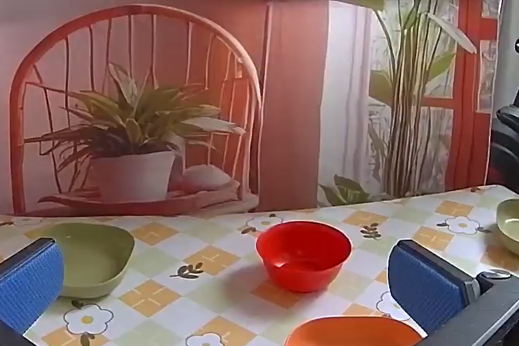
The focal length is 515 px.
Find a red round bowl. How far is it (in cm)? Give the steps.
Location: (303, 255)
Edges: (259, 257), (349, 257)
Span in pixels = 349 - 259 = 90 px
Physical span ≈ 11.3 cm
Depth = focal length · physical span / span in pixels = 515 · 11.3 / 90 = 64.7 cm
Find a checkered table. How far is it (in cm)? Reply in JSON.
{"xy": [205, 304], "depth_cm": 59.6}
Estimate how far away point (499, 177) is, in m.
1.092
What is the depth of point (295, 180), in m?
0.949
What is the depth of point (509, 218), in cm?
72.7
